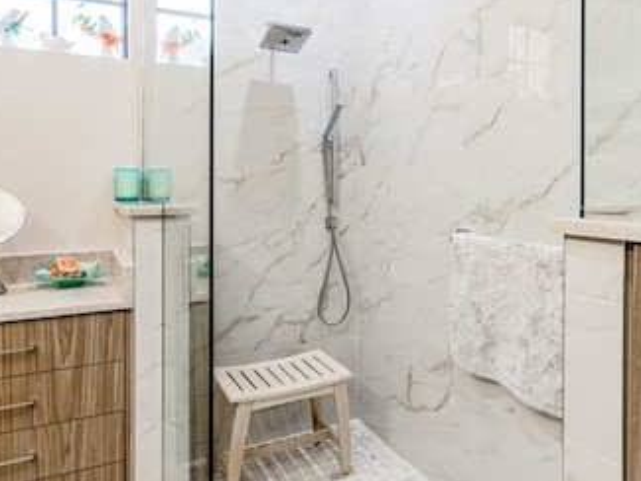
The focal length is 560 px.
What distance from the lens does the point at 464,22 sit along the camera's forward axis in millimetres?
2052

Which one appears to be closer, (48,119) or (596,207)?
(596,207)

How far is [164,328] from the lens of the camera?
2069 millimetres

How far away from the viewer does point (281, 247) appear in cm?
281

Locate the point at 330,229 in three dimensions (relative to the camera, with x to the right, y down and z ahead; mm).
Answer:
(66, -64, 2889)

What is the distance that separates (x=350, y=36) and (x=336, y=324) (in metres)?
1.50

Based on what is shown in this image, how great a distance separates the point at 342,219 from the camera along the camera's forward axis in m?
2.91

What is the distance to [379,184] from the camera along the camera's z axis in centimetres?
268

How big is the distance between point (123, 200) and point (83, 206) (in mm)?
193

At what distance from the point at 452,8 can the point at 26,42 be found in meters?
1.79

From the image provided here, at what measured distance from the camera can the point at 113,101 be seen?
2.51m

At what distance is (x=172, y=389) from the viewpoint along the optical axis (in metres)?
1.96

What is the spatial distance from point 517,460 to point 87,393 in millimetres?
1466

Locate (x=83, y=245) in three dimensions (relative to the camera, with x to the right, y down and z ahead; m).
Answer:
(-0.99, 0.01, 2.54)

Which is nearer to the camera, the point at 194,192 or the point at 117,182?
the point at 194,192

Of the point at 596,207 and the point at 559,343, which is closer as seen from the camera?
the point at 596,207

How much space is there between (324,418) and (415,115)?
158 centimetres

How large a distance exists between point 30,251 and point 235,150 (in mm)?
932

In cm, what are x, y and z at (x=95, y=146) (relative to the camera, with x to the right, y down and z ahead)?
(-94, -41, 251)

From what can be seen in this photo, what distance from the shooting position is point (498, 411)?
1954 mm

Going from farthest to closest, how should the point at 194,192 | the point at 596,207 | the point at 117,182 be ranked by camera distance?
the point at 117,182, the point at 194,192, the point at 596,207

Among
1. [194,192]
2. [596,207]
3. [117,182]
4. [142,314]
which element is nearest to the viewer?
[596,207]

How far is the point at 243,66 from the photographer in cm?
267
